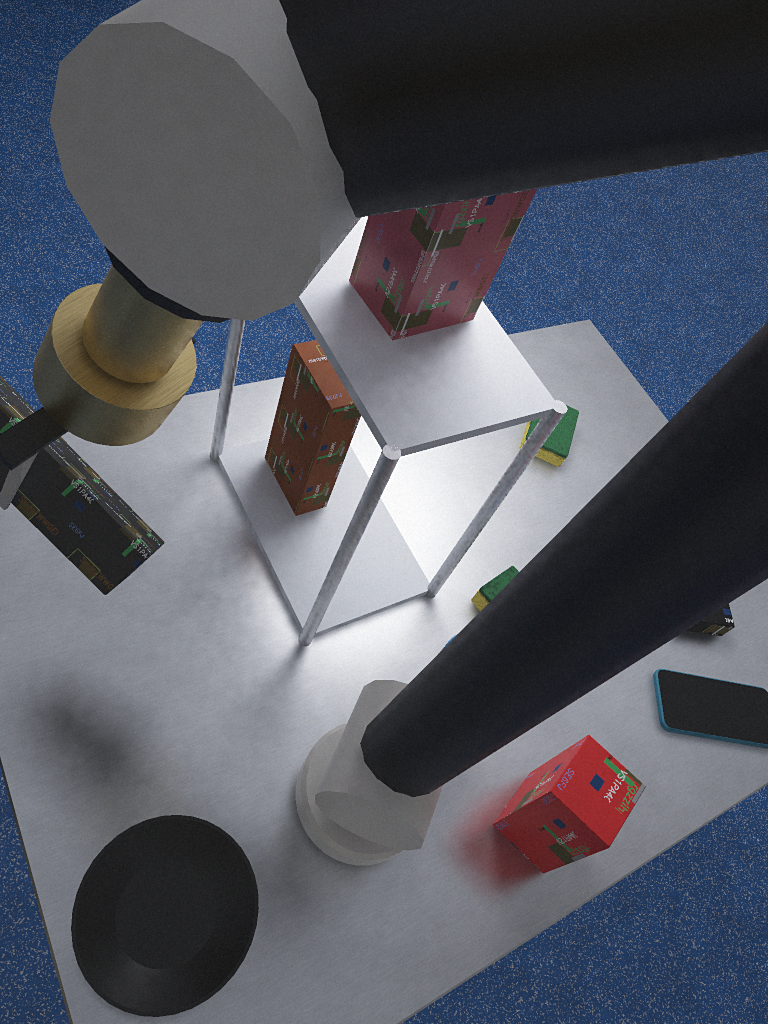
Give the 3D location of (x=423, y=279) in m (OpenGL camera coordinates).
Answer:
(0.028, 0.167, -0.559)

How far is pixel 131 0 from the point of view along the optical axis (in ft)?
8.802

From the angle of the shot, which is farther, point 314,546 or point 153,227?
point 314,546

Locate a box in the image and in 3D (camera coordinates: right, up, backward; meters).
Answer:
[570, 806], at (0.154, -0.244, -0.645)

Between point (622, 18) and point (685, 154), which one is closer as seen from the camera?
point (622, 18)

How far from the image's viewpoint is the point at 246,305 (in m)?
0.265

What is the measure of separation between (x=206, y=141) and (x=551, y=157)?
3.86 inches

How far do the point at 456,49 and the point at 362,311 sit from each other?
418 millimetres

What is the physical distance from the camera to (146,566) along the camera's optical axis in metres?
0.796

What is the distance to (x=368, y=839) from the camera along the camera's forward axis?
0.646m

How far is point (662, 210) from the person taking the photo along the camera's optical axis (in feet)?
9.485

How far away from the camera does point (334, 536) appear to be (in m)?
0.866

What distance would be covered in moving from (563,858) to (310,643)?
1.017 ft

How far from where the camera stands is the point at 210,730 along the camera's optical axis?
0.724m

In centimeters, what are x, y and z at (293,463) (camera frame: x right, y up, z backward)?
(-9.6, 5.2, -83.0)

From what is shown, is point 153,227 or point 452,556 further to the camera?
point 452,556

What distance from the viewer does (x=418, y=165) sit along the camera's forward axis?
224 mm

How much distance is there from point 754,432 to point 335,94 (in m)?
0.167
